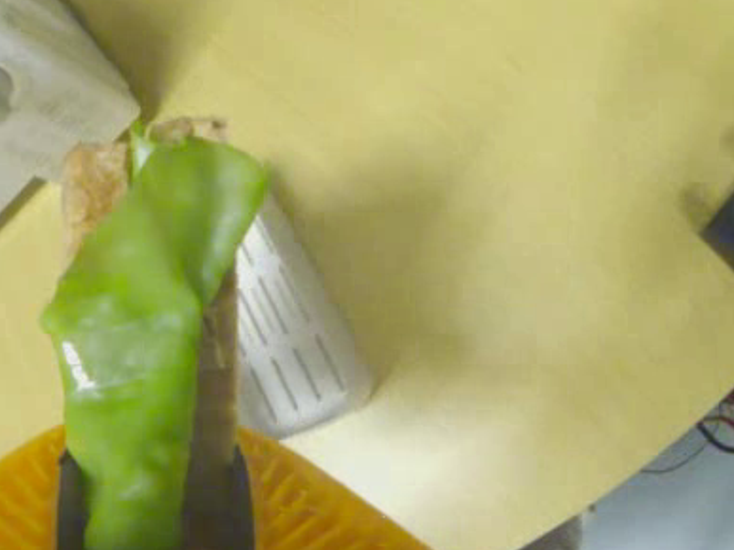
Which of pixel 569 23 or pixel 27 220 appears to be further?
pixel 27 220

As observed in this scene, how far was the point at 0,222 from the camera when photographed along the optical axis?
0.393m

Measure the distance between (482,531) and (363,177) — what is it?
0.723 feet

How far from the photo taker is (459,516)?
0.948 feet

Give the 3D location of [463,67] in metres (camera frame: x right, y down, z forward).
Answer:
(0.059, -0.121, 0.311)

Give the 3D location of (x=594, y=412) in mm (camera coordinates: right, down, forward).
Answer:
(117, 77, 277)

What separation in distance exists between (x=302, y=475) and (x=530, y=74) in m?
0.261

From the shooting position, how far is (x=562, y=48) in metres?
0.296

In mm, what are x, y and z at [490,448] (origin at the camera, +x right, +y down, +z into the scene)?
(67, 97, 291)

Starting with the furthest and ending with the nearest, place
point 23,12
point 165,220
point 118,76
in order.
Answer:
1. point 118,76
2. point 23,12
3. point 165,220

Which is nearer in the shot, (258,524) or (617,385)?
(258,524)

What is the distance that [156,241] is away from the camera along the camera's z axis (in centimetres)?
12.4

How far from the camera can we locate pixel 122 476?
4.23 inches

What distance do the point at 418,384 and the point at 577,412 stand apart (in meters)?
0.085

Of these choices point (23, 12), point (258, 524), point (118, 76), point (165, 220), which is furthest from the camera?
point (118, 76)

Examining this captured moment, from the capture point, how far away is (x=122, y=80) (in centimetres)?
35.5

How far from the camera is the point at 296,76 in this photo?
0.339 m

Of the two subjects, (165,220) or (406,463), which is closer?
(165,220)

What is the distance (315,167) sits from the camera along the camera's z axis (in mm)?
331

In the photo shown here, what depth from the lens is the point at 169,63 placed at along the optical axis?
36.6cm

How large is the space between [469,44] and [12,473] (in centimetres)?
30.8

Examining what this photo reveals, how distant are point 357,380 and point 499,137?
0.499 feet

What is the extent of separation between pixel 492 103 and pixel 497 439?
18.9 cm
